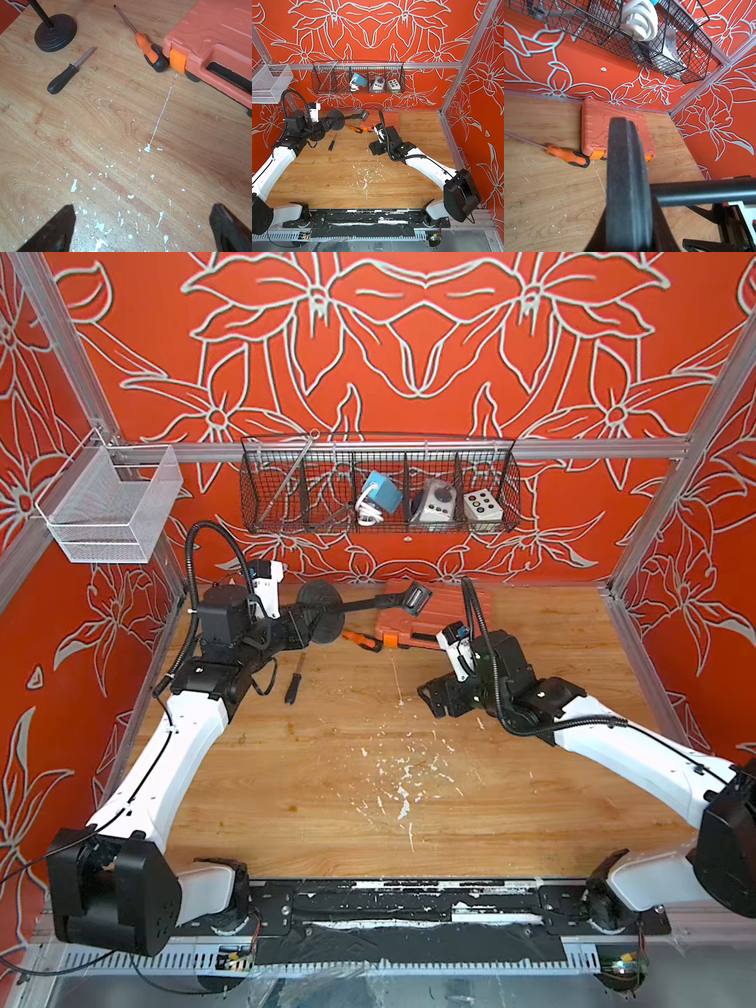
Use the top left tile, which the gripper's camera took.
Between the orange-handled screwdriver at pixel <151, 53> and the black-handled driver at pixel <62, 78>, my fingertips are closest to the orange-handled screwdriver.
